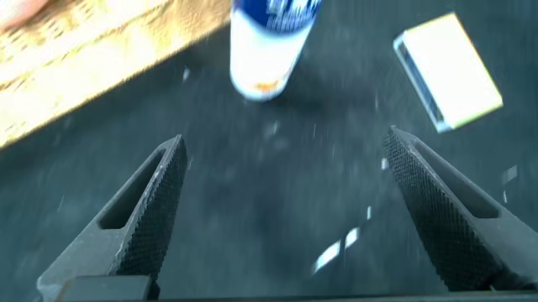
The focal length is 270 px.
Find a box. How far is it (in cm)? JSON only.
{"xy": [449, 71], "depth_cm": 25.1}
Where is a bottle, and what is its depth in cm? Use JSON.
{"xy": [269, 42], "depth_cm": 15.2}
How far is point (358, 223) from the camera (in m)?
0.23
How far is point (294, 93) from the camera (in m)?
0.25
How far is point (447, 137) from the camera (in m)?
0.26
